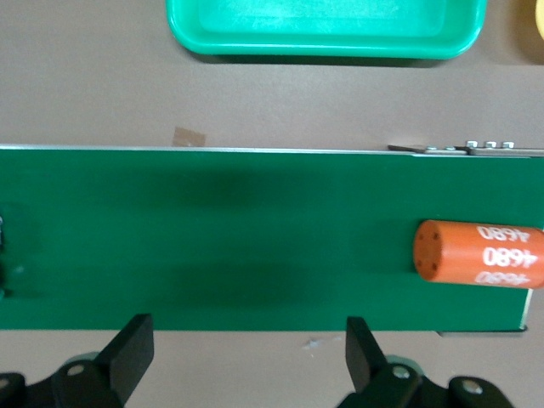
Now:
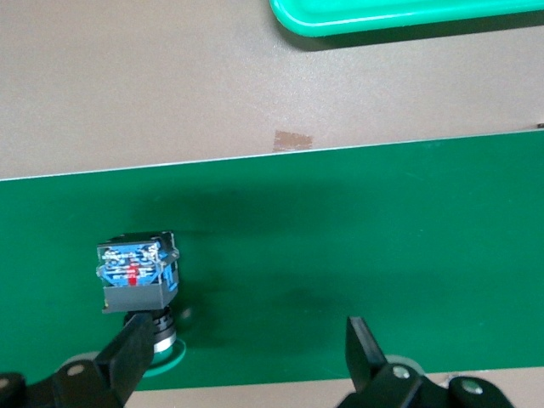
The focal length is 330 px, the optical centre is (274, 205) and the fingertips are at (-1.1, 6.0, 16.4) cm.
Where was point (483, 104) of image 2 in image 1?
[346, 124]
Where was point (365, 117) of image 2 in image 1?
[250, 124]
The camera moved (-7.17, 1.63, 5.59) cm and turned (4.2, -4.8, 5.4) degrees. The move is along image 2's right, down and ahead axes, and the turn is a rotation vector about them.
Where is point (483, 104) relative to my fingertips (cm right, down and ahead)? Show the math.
In image 1: (346, 124)
Lens distortion: small
Without the rotation = (346, 124) rotated by (-4.2, 4.8, -5.4) degrees = (367, 140)
Parallax in x = 367 − 483 = -116 px
Pixels from centre = 367 − 274 = 93 px
Depth = (focal length × move right − pixels from centre × move ahead) ÷ parallax = (330 × (-7.17) − 93 × 5.59) ÷ (-116) = (-2366.1 − 519.87) ÷ (-116) = -2885.97 ÷ (-116) = 24.9 cm
Right of the camera ≈ 16.0 cm
Down from the camera ≈ -7.7 cm
From the fingertips = (right, down, depth) − fingertips = (16.0, -7.7, 24.9) − (-1.1, 6.0, 16.4) = (17.1, -13.7, 8.5) cm
Between the fingers? no
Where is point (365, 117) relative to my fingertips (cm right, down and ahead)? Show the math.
In image 1: (250, 124)
Lens distortion: small
Without the rotation = (250, 124) rotated by (-4.2, 4.8, -5.4) degrees = (272, 151)
Parallax in x = 272 − 365 = -93 px
Pixels from centre = 272 − 274 = -2 px
Depth = (focal length × move right − pixels from centre × move ahead) ÷ parallax = (330 × (-7.17) − (-2) × 5.59) ÷ (-93) = (-2366.1 − (-11.18)) ÷ (-93) = -2354.92 ÷ (-93) = 25.3 cm
Right of the camera = (x − centre x) × depth ÷ focal length = (365 − 274) × 25.3 ÷ 330 = 7.0 cm
Down from the camera = (y − centre y) × depth ÷ focal length = (117 − 205) × 25.3 ÷ 330 = -6.7 cm
From the fingertips = (right, down, depth) − fingertips = (7.0, -6.7, 25.3) − (-1.1, 6.0, 16.4) = (8.1, -12.7, 8.9) cm
Between the fingers? no
